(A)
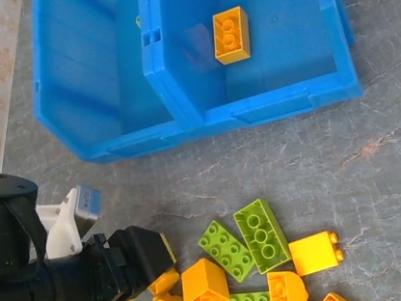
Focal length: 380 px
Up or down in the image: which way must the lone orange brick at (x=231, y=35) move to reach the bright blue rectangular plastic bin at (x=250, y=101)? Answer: down
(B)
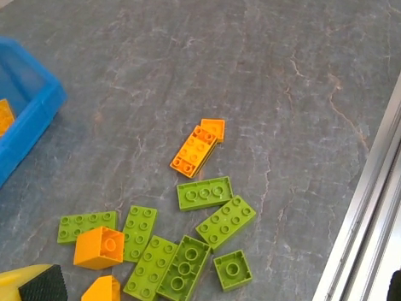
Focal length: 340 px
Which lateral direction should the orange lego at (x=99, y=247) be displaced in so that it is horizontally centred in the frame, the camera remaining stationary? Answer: right
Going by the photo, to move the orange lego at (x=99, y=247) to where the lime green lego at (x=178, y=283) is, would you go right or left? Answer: right
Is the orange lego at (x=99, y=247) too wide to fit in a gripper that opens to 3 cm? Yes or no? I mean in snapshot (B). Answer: Yes
